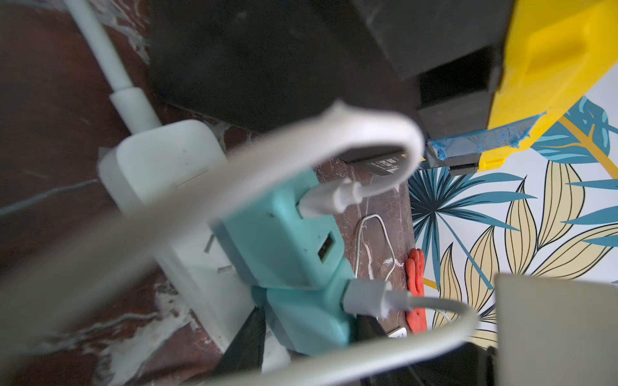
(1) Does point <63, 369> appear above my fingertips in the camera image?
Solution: no
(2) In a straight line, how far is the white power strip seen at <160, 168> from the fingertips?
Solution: about 0.08 m
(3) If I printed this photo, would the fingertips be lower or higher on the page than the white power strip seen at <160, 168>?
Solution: lower
